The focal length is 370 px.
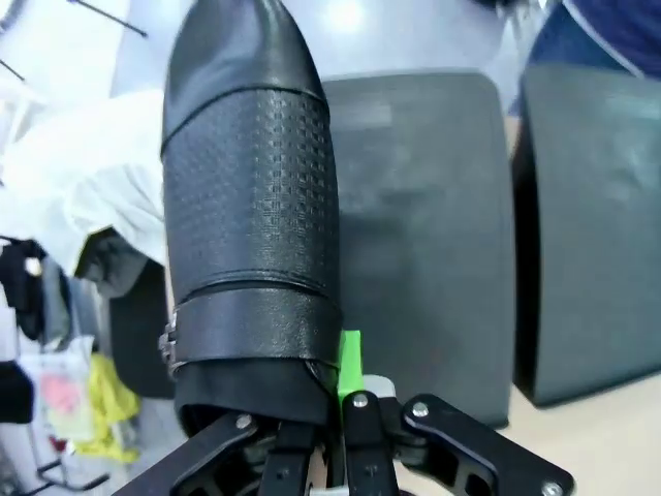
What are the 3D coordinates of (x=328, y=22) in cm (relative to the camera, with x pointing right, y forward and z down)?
(-1.7, 124.2, -88.3)

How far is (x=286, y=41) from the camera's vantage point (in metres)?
0.125

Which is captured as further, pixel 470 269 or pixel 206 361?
pixel 470 269

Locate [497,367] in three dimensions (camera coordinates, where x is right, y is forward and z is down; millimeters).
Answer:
(115, 238, 79)

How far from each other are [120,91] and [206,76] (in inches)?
68.76

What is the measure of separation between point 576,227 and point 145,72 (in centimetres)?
176.5

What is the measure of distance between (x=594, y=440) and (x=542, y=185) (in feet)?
0.913

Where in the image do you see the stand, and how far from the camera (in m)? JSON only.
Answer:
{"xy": [423, 228], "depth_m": 0.230}

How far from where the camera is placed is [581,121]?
21.4cm

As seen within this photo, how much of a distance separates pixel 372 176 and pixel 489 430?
0.171 metres

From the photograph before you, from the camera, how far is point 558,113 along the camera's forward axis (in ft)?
0.707

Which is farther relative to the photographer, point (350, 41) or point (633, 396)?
point (350, 41)

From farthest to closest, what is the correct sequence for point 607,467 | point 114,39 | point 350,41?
point 114,39 > point 350,41 > point 607,467

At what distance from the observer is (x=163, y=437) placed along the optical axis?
4.047 feet

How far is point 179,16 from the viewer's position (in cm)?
142.3

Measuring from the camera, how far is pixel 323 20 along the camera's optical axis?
1.245m

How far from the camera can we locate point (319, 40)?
4.050ft

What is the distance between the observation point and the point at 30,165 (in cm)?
55.6
